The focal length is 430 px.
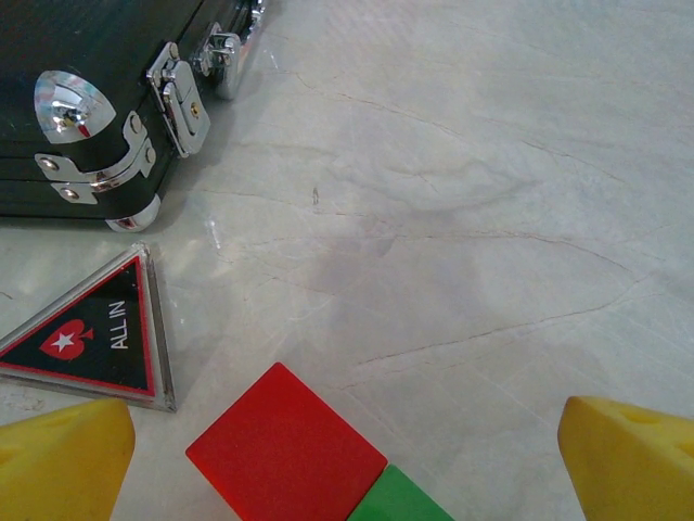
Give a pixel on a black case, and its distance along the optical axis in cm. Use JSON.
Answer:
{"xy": [87, 98], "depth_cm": 12.8}

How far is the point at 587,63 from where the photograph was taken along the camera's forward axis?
10.40 inches

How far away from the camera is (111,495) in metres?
0.086

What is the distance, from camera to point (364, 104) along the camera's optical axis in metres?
0.236

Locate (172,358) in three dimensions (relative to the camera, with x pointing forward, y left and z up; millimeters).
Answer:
(148, 58, -34)

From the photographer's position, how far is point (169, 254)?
0.571ft

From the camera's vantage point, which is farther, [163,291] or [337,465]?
[163,291]

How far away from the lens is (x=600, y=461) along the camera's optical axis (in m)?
0.080

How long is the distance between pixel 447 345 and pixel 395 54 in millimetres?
198

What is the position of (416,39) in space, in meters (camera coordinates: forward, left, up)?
(0.279, -0.050, 0.147)

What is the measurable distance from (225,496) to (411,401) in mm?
67

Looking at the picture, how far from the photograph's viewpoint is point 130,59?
5.75 inches

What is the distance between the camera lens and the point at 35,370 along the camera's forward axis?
0.452 ft

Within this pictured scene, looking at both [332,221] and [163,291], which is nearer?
[163,291]

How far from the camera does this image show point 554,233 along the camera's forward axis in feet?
0.600

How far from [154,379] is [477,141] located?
0.601 ft

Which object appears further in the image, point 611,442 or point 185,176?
point 185,176

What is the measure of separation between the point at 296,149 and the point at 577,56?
0.196 metres
